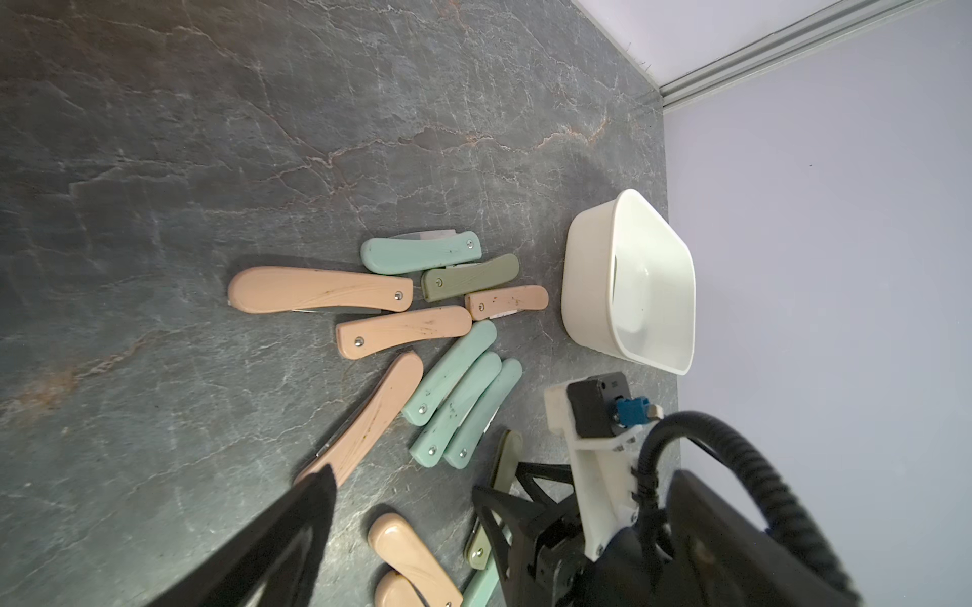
What direction, left or right, puts the gripper in line with the white storage box near (629, 270)? Answer in a sentence.
=> The side of the gripper that the white storage box near (629, 270) is on is the right.
The white storage box near (629, 270): how far in front of the fingers, along the direction the hand points? Answer in a sentence.
=> The remaining forward travel before the fingers are even with the white storage box near (629, 270) is 390 millimeters.
